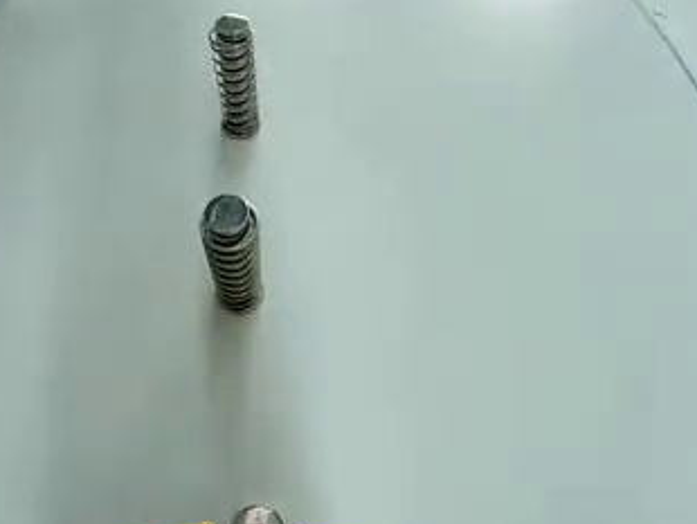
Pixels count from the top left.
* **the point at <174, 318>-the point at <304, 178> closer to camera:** the point at <174, 318>
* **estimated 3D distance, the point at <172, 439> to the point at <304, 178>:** 11.3cm
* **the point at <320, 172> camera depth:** 19.5cm
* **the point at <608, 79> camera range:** 26.5cm
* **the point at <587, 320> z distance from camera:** 18.9cm
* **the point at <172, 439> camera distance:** 14.3cm
